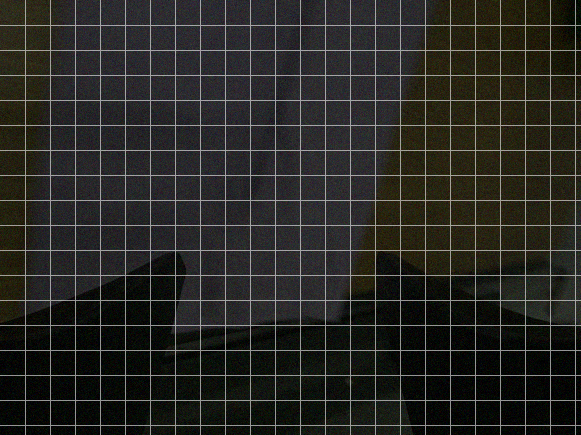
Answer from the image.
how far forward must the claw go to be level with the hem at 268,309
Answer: 50 mm
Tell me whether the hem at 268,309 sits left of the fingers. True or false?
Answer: True
